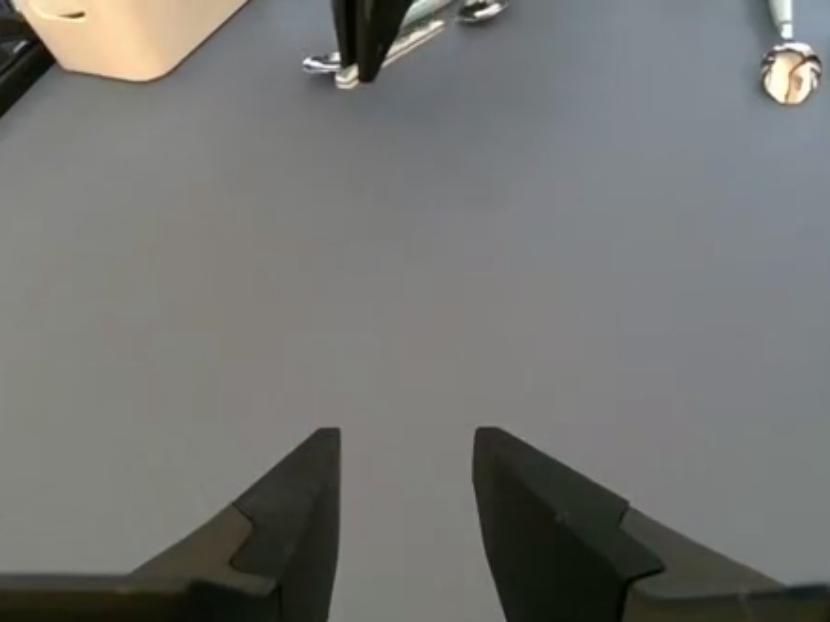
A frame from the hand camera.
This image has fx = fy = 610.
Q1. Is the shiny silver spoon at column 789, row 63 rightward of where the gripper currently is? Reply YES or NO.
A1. YES

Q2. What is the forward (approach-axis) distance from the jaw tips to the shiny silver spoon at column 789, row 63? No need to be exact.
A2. Around 0.28 m forward.

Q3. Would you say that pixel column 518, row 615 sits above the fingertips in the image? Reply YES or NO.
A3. NO.

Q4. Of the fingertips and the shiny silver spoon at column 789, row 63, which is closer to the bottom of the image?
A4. The fingertips are nearer the bottom of the image than the shiny silver spoon at column 789, row 63.

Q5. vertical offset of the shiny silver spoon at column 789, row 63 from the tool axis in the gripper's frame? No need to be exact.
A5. You'd move 0.09 m up.

